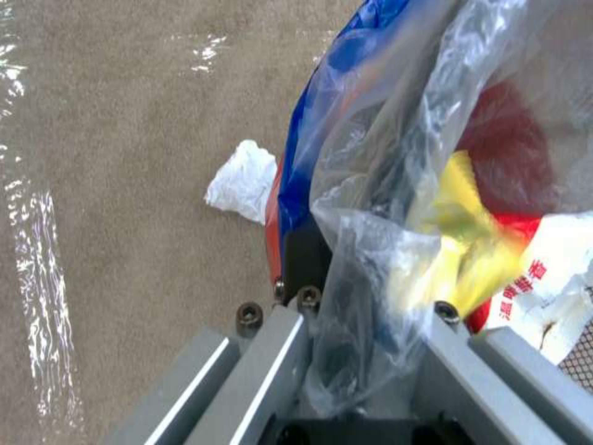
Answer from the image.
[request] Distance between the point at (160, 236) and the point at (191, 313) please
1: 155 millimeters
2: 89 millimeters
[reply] 2
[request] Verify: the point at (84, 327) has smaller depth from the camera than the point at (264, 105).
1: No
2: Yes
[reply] 2
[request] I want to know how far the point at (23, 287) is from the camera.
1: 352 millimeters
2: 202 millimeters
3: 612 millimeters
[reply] 1
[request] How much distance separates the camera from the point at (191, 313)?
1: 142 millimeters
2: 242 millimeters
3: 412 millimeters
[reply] 3
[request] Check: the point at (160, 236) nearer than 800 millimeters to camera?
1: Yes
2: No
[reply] 1
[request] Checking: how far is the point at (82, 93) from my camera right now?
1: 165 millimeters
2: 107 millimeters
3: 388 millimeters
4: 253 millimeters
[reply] 3
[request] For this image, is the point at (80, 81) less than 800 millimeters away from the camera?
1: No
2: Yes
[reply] 2
